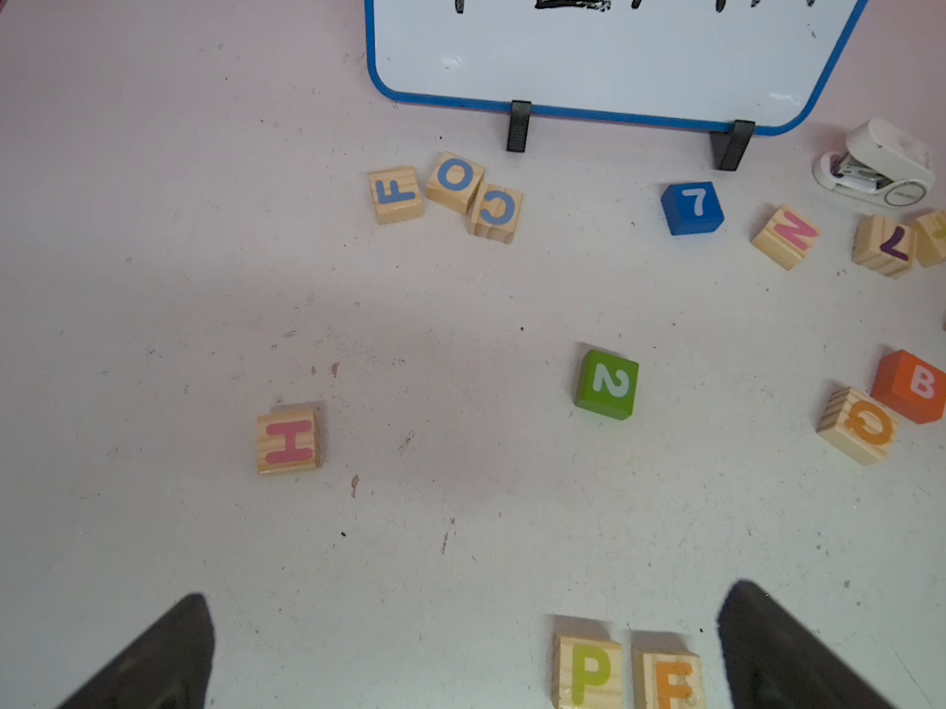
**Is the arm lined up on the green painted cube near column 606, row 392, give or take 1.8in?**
no

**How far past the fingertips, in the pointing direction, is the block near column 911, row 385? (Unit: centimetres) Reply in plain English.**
The approach depth from the fingertips to the block near column 911, row 385 is about 18.2cm.

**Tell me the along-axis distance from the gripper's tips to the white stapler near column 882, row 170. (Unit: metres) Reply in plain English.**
Looking down the gripper's axis, the fingertips are behind the white stapler near column 882, row 170 by 0.277m.

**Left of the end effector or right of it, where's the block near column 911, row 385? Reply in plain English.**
The block near column 911, row 385 lies to the gripper's right.

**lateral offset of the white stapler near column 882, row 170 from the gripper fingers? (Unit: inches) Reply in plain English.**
The arm's lateral step to align the jaws with the white stapler near column 882, row 170 is 11.5in to the right.

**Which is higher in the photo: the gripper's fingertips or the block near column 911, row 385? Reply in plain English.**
In the photo, the block near column 911, row 385 appears higher than the gripper's fingertips.

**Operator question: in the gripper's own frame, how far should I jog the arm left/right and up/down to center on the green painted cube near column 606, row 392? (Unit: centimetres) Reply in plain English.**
The sideways and vertical offset from the gripper's axis to the green painted cube near column 606, row 392 is 9.1cm to the right and 5.7cm down.

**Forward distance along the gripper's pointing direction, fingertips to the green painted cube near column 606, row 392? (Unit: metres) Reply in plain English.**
The forward offset of the green painted cube near column 606, row 392 from the gripper's fingertips along the tool axis is 0.171m.

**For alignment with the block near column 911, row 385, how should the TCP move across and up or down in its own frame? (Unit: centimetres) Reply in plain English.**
Aligning the claw with the block near column 911, row 385 in the tool frame takes 27.3cm to the right and 6.0cm down.

